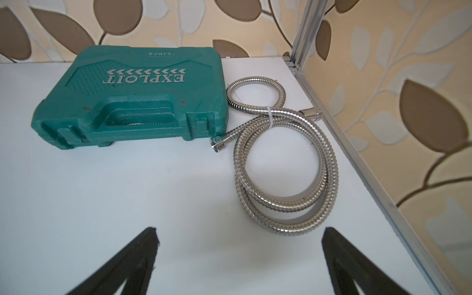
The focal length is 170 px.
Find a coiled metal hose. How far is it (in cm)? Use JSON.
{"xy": [290, 119], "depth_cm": 29.3}
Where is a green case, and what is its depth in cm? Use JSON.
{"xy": [126, 93], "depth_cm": 24.7}
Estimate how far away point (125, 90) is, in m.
0.250
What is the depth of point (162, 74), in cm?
28.0
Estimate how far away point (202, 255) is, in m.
0.185
